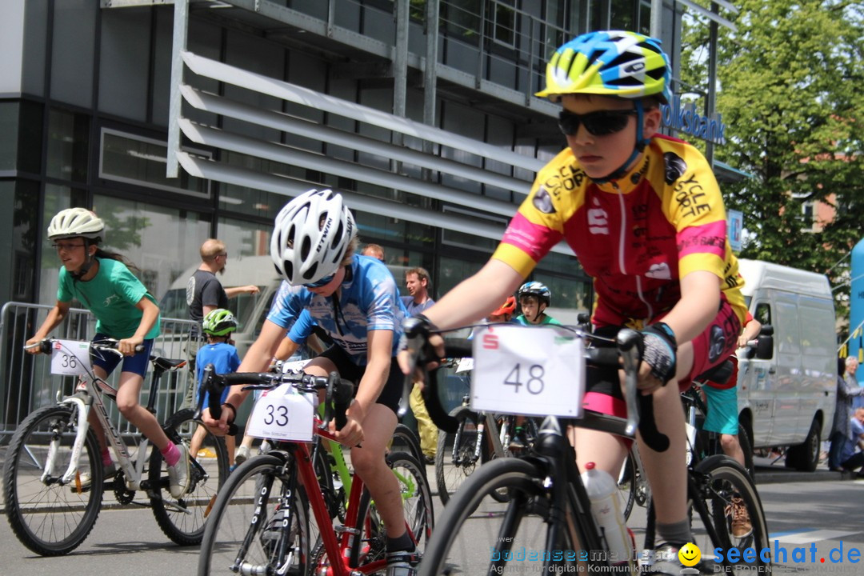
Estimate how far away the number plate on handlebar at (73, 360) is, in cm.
761.7
